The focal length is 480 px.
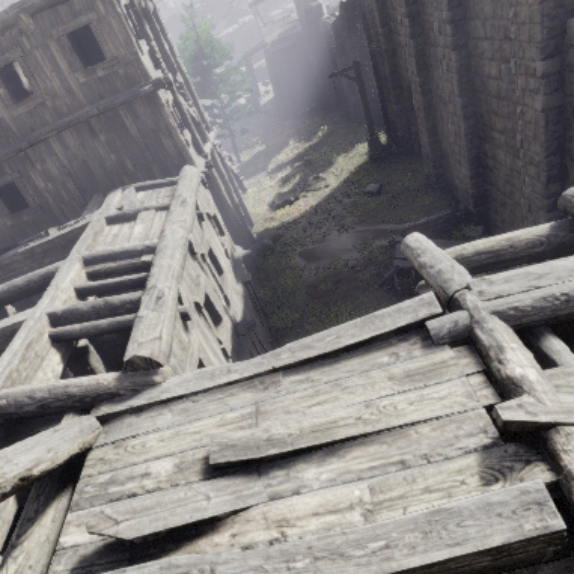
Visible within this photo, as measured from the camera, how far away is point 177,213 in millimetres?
10331

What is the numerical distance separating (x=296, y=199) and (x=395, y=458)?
22.0 m

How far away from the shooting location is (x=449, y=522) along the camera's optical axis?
332 cm

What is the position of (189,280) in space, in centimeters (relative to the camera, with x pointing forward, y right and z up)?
(903, -186, 8)

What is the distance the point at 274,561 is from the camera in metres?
3.44

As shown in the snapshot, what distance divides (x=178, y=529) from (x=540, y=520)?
2.79m

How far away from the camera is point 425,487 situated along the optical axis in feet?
12.1

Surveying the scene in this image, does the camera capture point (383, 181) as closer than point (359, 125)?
Yes

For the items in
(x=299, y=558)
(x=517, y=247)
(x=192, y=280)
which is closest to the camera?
(x=299, y=558)

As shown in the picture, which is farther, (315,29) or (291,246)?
(315,29)

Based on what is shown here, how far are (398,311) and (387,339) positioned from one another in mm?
368

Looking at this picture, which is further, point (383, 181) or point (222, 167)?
point (383, 181)

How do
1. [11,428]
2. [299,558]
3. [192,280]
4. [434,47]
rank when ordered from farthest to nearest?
[434,47] → [192,280] → [11,428] → [299,558]

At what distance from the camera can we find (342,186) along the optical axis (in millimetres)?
24957

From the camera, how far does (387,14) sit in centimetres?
2245

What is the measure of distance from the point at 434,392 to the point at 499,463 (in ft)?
3.01

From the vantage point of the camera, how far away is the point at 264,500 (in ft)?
13.3

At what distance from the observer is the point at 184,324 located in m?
7.63

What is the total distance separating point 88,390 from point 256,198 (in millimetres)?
22073

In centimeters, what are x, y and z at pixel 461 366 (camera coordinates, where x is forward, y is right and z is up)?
(465, 165, -78)

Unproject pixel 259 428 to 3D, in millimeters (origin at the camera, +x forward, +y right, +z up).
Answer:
(4670, -276, -1420)

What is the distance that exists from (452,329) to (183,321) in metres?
4.27

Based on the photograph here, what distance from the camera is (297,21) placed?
3816 cm
